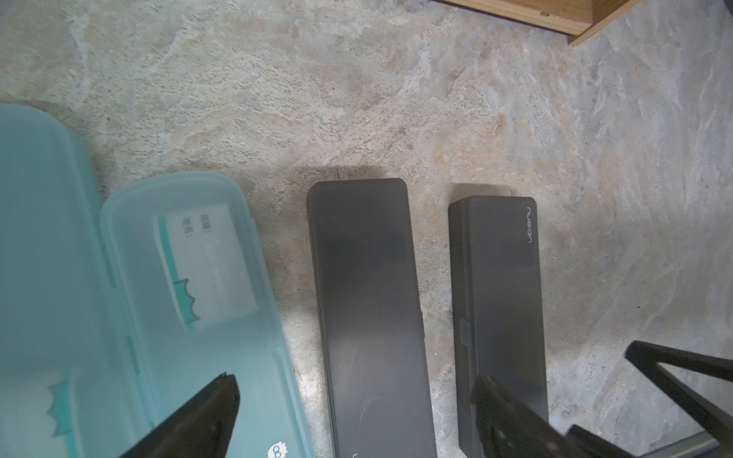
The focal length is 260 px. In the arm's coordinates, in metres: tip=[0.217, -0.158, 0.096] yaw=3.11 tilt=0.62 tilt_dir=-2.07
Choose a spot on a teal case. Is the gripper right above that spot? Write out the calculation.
Teal case: at (138, 307)
Spot straight below the gripper: (324, 334)
Gap right in the picture ≈ -0.099 m
Gap up in the picture ≈ 0.020 m
Picture right, in the arm's axes = (cos(yaw), sin(yaw)) = (cos(3.11), sin(3.11)) = (-1.000, 0.032)
Picture up, in the arm's axes = (-sin(yaw), cos(yaw)) = (-0.032, -1.000)
Move = gap right × picture right + gap up × picture up = -0.099 × (-1.000, 0.032) + 0.020 × (-0.032, -1.000) = (0.098, -0.023) m
Target = tip + move = (0.217, -0.158) + (0.098, -0.023) = (0.315, -0.181) m
Distance to move = √(0.098² + (-0.023)²) = 0.101 m
Lined up (within 0.02 m)? 0.101 ≥ 0.02, so no
